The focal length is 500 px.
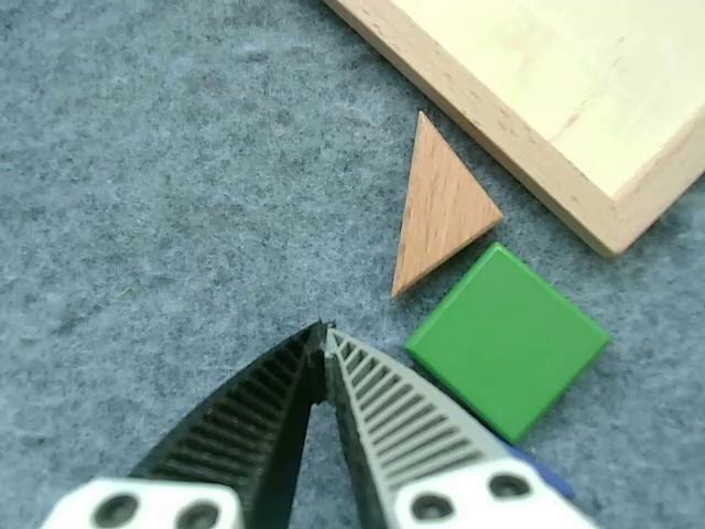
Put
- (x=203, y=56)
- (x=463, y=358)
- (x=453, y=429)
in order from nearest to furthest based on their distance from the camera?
(x=453, y=429) < (x=463, y=358) < (x=203, y=56)

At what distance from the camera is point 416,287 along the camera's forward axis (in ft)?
0.42

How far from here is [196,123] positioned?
0.14 metres

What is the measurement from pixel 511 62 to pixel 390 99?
3.2cm

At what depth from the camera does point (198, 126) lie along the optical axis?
0.459ft

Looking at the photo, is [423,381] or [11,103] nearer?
[423,381]

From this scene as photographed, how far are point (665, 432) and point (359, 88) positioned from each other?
115 millimetres

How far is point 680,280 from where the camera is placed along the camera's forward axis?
0.12 m

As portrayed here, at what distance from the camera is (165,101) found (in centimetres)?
14.2

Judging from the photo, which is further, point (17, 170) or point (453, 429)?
point (17, 170)

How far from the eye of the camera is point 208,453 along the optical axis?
0.09 meters

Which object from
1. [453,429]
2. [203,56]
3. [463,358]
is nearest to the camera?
[453,429]

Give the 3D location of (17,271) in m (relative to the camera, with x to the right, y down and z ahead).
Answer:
(-0.096, 0.001, 0.144)

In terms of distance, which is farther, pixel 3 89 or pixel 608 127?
pixel 3 89

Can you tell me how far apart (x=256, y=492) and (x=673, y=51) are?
0.14 metres

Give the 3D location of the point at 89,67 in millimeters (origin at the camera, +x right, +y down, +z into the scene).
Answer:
(-76, -58, 146)

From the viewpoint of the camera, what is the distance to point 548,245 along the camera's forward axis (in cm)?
12.6

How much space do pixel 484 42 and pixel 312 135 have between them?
0.165 feet

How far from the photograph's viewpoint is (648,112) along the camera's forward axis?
0.400 feet

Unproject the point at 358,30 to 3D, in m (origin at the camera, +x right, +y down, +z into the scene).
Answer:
(0.002, -0.063, 0.133)

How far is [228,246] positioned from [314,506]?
0.07m

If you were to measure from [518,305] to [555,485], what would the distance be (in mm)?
43

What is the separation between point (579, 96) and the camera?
125 mm
